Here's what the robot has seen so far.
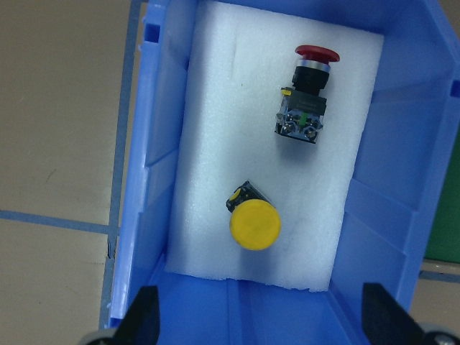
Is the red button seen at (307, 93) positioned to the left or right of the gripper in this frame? right
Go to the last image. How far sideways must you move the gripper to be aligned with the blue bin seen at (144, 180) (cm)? left 6.9
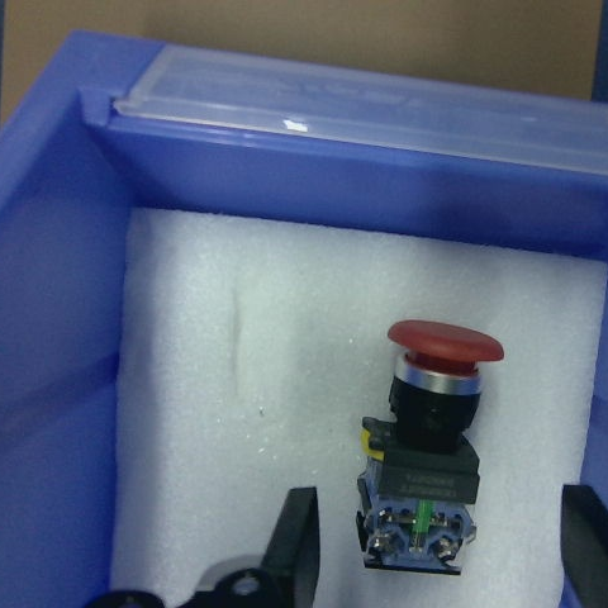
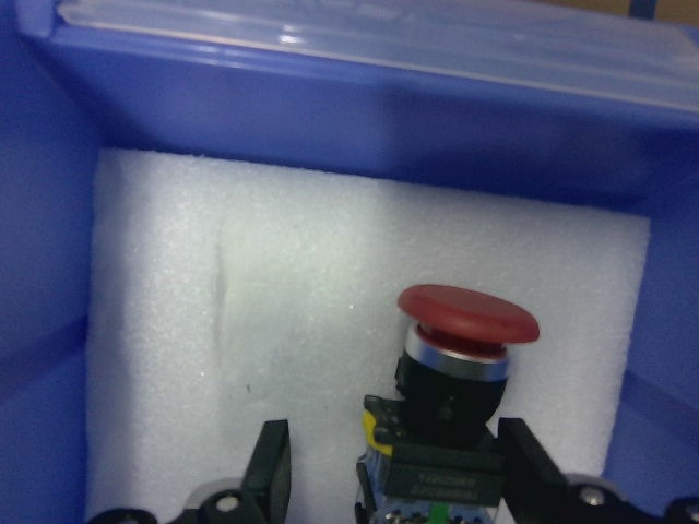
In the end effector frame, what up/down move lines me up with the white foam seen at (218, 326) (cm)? up 3.9
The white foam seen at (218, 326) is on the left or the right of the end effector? left
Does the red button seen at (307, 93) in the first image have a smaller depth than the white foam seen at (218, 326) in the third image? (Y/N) N.
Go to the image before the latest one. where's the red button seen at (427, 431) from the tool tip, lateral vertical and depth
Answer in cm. left 0.1, up 1.3, forward 3.3
